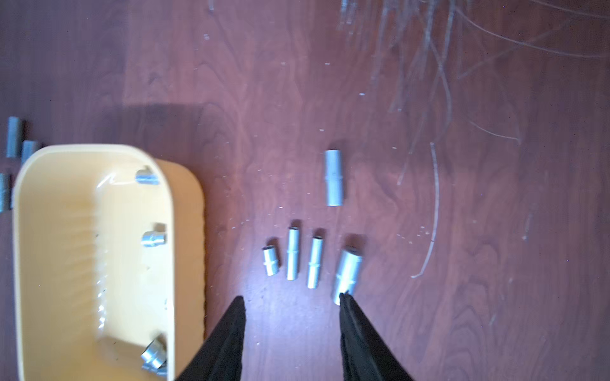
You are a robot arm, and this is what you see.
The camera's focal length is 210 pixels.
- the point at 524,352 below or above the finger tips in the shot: below
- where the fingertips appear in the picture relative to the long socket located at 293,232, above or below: below
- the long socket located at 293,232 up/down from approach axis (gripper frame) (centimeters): down by 3.8
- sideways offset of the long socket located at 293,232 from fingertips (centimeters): left by 0.4
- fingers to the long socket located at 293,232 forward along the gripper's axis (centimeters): 10.1
